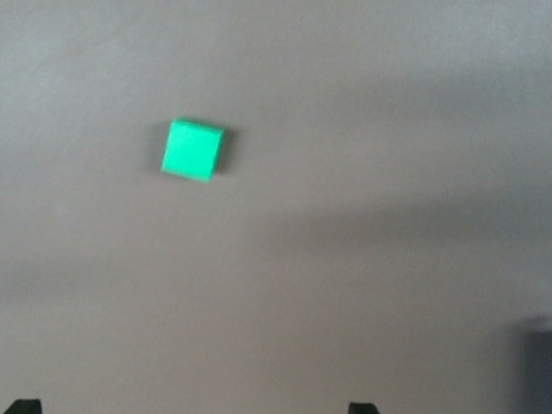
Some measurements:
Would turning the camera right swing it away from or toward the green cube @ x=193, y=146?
away from
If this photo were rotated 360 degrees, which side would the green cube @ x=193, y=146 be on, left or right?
left
